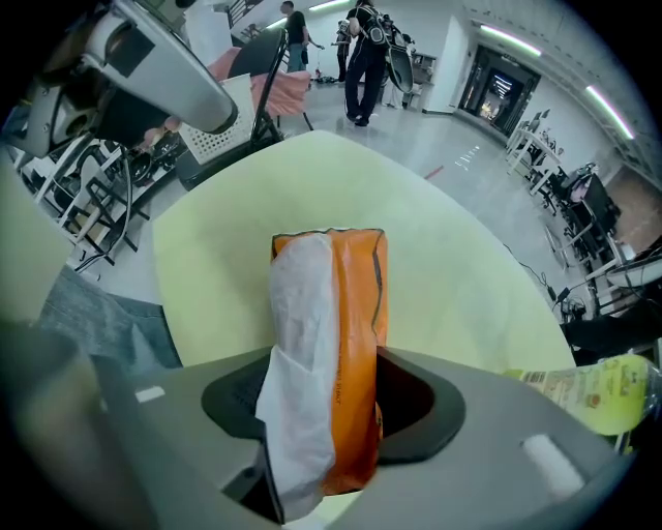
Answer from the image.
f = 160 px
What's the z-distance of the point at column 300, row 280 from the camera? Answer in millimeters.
88 mm.
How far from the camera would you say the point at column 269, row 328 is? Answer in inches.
6.1 in.
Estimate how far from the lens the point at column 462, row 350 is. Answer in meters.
0.142 m.
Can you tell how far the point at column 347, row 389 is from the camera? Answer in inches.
3.0 in.
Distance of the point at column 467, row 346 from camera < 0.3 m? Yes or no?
Yes.
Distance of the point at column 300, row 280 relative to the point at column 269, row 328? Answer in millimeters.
101 mm.
